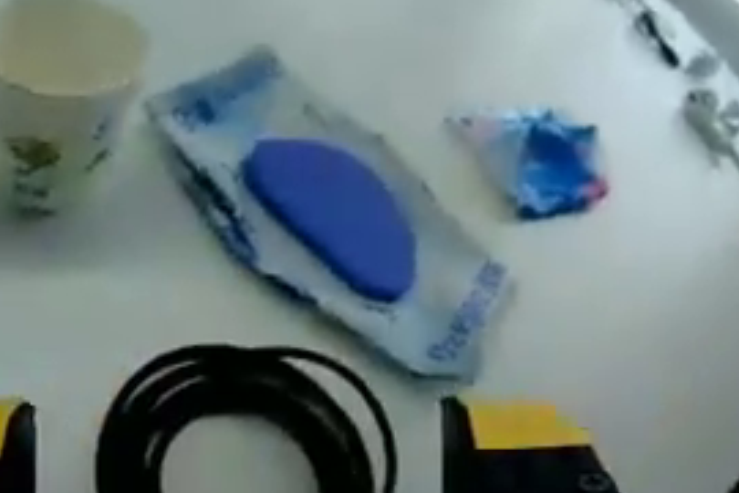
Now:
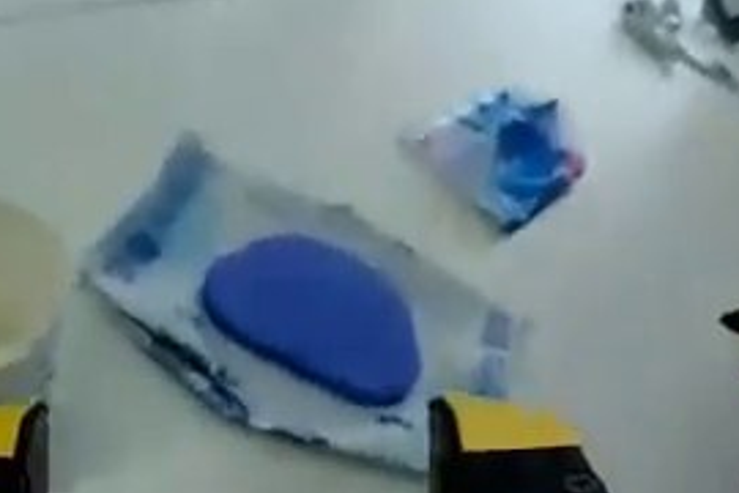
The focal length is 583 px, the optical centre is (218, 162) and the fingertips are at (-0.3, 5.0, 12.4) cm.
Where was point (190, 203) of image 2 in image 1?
[251, 92]
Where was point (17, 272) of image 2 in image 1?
[108, 45]
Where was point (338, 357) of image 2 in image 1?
[345, 249]
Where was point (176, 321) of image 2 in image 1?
[218, 170]
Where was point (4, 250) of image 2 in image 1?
[99, 30]
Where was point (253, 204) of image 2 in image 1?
[305, 112]
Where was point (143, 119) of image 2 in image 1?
[229, 32]
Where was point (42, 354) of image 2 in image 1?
[108, 117]
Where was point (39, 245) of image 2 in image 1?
[130, 35]
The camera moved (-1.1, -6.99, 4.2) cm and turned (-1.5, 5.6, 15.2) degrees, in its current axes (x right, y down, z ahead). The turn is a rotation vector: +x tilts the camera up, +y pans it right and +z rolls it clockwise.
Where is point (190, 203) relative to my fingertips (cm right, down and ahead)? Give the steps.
In image 1: (251, 92)
Lens distortion: small
With the camera's turn undone = (251, 92) rotated by (1.5, -5.6, -15.2) degrees = (173, 78)
Shift in y = 78 - 203 = -125 px
Pixels from centre = 78 - 162 = -84 px
Depth = (focal length × move down - pixels from centre × move ahead) / shift = (583 × (-6.99) - (-84) × 4.2) / (-125) = (-4075.17 - (-352.8)) / (-125) = -3722.37 / (-125) = 29.8 cm
Right of the camera = (x - centre x) × depth / focal length = (190 - 218) × 29.8 / 583 = -1.4 cm
Down from the camera = (y - centre y) × depth / focal length = (203 - 162) × 29.8 / 583 = 2.1 cm
From the fingertips = (right, down, depth) - fingertips = (-1.4, 2.1, 29.8) - (-0.3, 5.0, 12.4) = (-1.1, -2.9, 17.4) cm
Between the fingers? no
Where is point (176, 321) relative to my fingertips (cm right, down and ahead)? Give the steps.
In image 1: (218, 170)
Lens distortion: small
With the camera's turn undone = (218, 170) rotated by (1.5, -5.6, -15.2) degrees = (162, 162)
Shift in y = 162 - 321 = -159 px
Pixels from centre = 162 - 162 = 0 px
Depth = (focal length × move down - pixels from centre × move ahead) / shift = (583 × (-6.99) - 0 × 4.2) / (-159) = (-4075.17 - 0) / (-159) = -4075.17 / (-159) = 25.6 cm
Right of the camera ≈ -1.9 cm
Down from the camera ≈ 7.2 cm
From the fingertips = (right, down, depth) - fingertips = (-1.9, 7.2, 25.6) - (-0.3, 5.0, 12.4) = (-1.6, 2.2, 13.2) cm
Between the fingers? no
